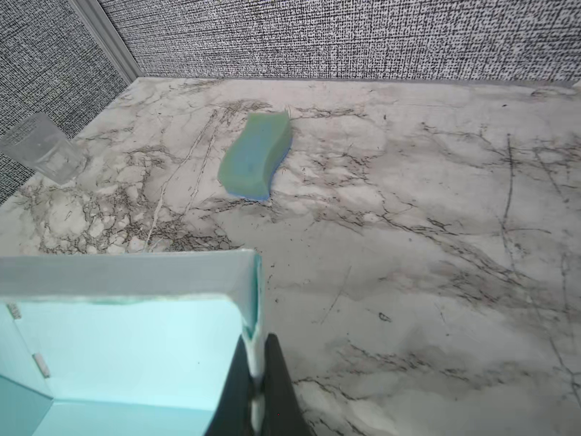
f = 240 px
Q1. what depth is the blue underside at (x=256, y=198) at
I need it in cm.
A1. Approx. 27.9 centimeters.

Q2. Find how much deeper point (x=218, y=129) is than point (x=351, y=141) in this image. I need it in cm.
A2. Approx. 7.2 centimeters.

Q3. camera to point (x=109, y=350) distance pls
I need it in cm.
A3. Approx. 12.1 centimeters.

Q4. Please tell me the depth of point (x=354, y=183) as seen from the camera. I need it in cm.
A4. Approx. 26.9 centimeters.

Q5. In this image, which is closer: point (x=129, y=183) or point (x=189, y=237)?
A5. Point (x=189, y=237).

